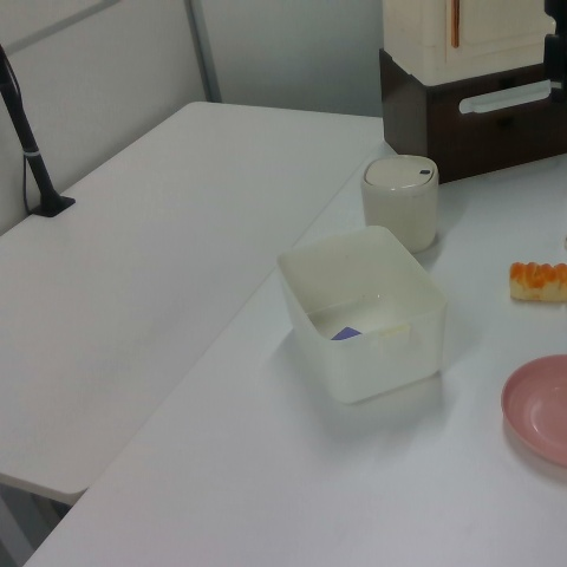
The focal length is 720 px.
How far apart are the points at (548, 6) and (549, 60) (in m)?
0.072
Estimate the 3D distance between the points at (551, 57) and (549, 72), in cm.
2.2
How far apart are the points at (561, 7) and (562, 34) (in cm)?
3.5
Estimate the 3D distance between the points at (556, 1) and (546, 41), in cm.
5.3
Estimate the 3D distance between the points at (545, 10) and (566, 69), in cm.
8.4
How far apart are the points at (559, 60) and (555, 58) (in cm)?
0.6
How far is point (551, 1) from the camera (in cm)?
96.3
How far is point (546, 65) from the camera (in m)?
0.980
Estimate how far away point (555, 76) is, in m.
0.981
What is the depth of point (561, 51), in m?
0.959
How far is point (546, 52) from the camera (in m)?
0.971
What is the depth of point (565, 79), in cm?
100.0
